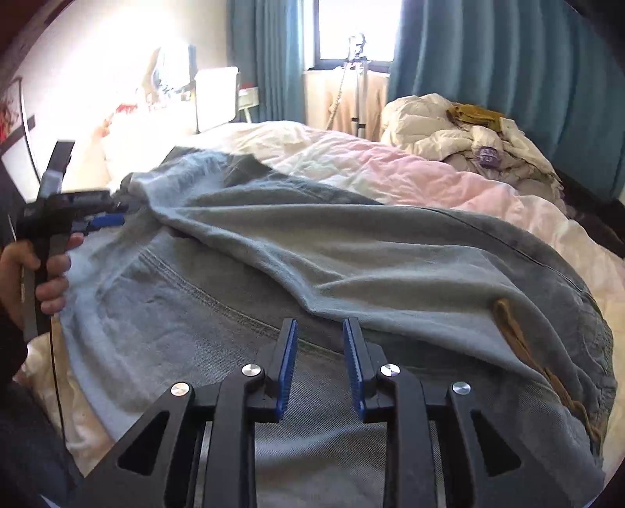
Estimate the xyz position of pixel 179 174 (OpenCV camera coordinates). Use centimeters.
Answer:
(-25.1, -16.0, 36.0)

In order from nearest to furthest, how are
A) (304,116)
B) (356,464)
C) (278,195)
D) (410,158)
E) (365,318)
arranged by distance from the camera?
(356,464), (365,318), (278,195), (410,158), (304,116)

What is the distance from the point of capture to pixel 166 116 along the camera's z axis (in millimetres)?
994

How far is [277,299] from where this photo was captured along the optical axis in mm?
224

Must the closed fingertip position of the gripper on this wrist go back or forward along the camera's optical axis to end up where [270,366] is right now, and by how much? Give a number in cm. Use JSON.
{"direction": "back", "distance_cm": 4.8}

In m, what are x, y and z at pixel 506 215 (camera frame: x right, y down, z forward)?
(0.345, -0.086, 0.333)

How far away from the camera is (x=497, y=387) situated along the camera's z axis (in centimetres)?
14.3

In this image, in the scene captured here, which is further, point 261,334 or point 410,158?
point 410,158

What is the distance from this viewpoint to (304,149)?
19.25 inches

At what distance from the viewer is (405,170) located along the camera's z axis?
422 mm

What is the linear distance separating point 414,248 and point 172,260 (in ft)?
0.917

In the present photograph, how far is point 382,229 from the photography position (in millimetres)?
282

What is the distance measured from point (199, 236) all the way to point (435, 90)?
56.92 inches

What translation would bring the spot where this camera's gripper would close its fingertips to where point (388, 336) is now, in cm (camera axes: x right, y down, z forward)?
(5.7, 2.4, 5.5)

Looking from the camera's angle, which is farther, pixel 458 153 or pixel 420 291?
pixel 458 153

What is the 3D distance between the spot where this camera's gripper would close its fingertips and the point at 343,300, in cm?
9.1

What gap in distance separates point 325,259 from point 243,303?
100 millimetres

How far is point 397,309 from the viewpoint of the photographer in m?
0.204

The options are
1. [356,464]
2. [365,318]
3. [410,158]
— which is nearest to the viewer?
[356,464]

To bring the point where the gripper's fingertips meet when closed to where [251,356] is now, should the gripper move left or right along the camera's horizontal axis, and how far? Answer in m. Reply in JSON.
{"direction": "left", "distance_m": 0.056}

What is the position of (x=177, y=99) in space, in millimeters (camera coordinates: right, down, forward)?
(-967, -1124, 1155)

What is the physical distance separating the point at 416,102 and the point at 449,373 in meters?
1.173

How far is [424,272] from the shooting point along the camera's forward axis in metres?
0.220

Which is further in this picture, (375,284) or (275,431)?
(375,284)

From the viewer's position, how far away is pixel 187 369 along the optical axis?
167 millimetres

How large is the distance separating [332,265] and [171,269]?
18.1 cm

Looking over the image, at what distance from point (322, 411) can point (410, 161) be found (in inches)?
18.81
